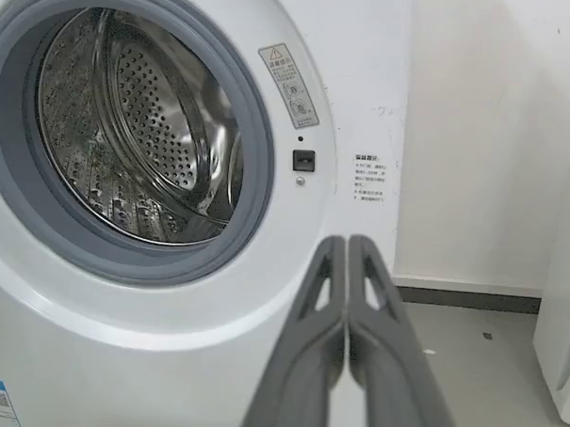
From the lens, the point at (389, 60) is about 15.5 in away.
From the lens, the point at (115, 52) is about 34.7 in away.
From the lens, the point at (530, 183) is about 34.9 in away.
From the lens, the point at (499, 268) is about 38.2 in away.
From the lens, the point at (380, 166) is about 16.9 in away.
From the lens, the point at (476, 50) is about 32.8 in away.
